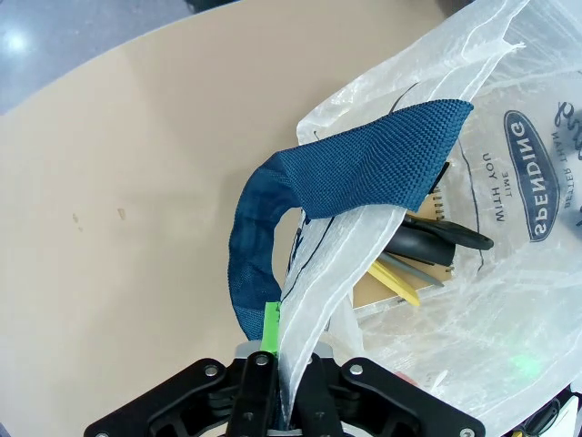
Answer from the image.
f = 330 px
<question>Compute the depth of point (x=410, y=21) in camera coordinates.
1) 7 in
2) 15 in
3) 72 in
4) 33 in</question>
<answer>2</answer>
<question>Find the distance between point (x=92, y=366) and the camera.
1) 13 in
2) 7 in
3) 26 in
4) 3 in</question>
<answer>1</answer>
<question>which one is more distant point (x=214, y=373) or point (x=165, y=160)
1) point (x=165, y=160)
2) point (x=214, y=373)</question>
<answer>1</answer>
